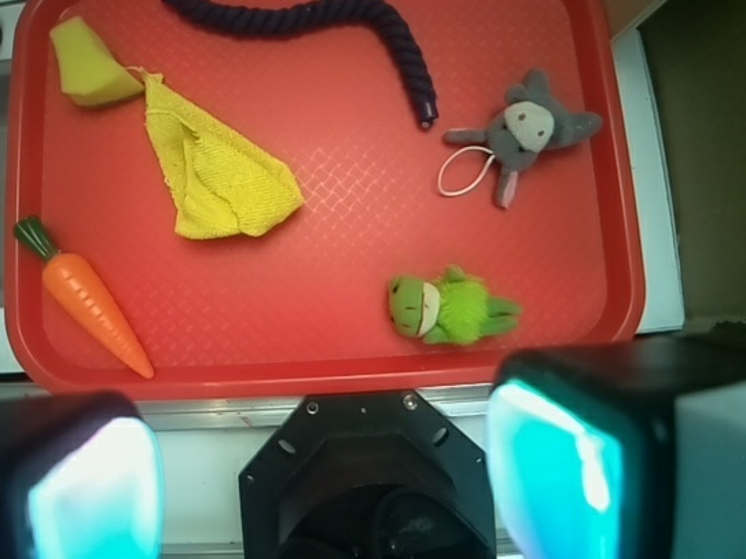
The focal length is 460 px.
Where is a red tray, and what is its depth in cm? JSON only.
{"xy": [323, 334], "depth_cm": 29.5}
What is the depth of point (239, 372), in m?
0.286
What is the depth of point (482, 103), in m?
0.313
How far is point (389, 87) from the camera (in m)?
0.313
